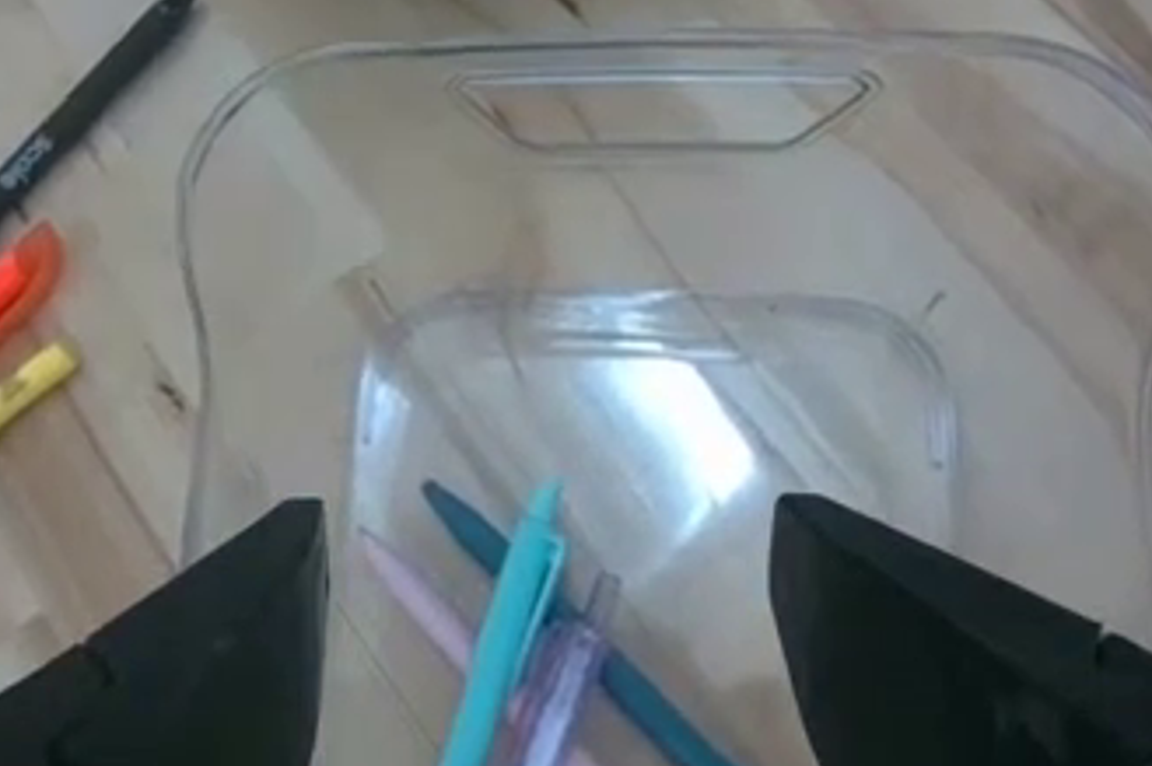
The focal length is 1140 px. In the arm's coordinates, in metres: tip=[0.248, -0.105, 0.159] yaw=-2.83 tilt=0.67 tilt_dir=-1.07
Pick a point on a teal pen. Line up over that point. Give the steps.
Teal pen: at (526, 578)
Where the gripper would land: (594, 630)
Gap right in the picture ≈ -0.015 m
Gap up in the picture ≈ 0.010 m
Picture right, in the arm's axes = (cos(yaw), sin(yaw)) = (cos(-2.83), sin(-2.83)) = (-0.952, -0.307)
Picture up, in the arm's axes = (-sin(yaw), cos(yaw)) = (0.307, -0.952)
Move = gap right × picture right + gap up × picture up = -0.015 × (-0.952, -0.307) + 0.010 × (0.307, -0.952) = (0.017, -0.005) m
Goal = tip + move = (0.248, -0.105) + (0.017, -0.005) = (0.265, -0.110) m
Distance to move = √(0.017² + (-0.005)²) = 0.018 m
Already lined up (within 0.02 m)? 0.018 < 0.02, so yes
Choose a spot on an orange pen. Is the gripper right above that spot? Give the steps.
Orange pen: at (5, 295)
Where the gripper would land: (594, 630)
Gap right in the picture ≈ -0.160 m
Gap up in the picture ≈ 0.091 m
Picture right, in the arm's axes = (cos(yaw), sin(yaw)) = (cos(-2.83), sin(-2.83)) = (-0.952, -0.307)
Picture up, in the arm's axes = (-sin(yaw), cos(yaw)) = (0.307, -0.952)
Move = gap right × picture right + gap up × picture up = -0.160 × (-0.952, -0.307) + 0.091 × (0.307, -0.952) = (0.180, -0.038) m
Goal = tip + move = (0.248, -0.105) + (0.180, -0.038) = (0.428, -0.143) m
Distance to move = √(0.180² + (-0.038)²) = 0.184 m
Lined up (within 0.02 m)? 0.184 ≥ 0.02, so no
